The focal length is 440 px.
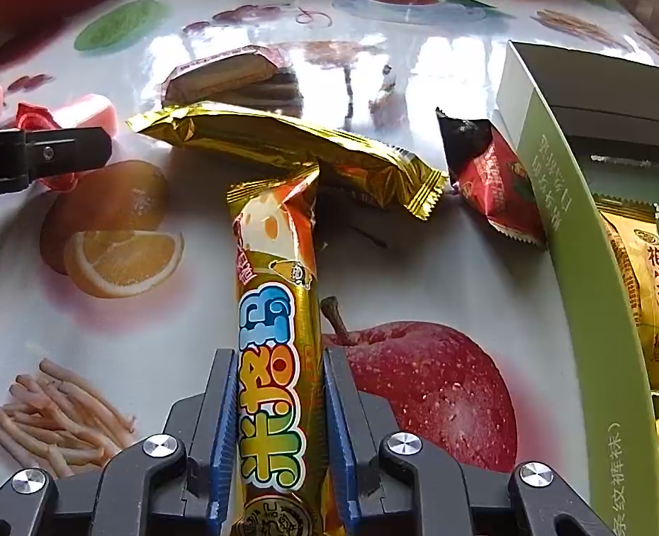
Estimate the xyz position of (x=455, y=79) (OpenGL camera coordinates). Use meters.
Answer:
(0.070, 0.100, -0.213)

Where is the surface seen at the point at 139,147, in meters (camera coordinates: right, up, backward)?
(-0.092, 0.059, -0.192)

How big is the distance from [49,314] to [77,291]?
0.049 ft

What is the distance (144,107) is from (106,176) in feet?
0.179

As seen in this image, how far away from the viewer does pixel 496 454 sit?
0.374ft

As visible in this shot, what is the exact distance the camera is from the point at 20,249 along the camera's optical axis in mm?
161

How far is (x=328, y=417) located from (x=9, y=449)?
11.5cm

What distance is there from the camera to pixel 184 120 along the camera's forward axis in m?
0.163

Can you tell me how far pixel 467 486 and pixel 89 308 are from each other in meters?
0.138

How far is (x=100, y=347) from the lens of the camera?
0.445 ft

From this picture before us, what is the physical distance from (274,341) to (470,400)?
0.206 feet

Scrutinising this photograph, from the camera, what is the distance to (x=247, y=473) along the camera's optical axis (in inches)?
3.66

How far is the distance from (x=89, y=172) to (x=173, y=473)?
0.165 meters

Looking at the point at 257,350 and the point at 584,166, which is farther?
the point at 584,166

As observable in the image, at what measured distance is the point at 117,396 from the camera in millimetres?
126

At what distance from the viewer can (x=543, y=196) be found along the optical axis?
0.152 m

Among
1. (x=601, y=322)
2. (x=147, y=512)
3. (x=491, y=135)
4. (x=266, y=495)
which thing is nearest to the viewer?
(x=147, y=512)

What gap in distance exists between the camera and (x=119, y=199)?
6.85 inches

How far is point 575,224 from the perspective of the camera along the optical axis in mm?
128

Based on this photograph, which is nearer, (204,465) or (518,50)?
(204,465)

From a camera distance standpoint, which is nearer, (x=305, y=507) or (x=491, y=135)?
(x=305, y=507)

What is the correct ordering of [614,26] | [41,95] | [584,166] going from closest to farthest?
[584,166] < [41,95] < [614,26]

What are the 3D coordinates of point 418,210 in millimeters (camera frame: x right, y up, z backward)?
(31, 19, -146)
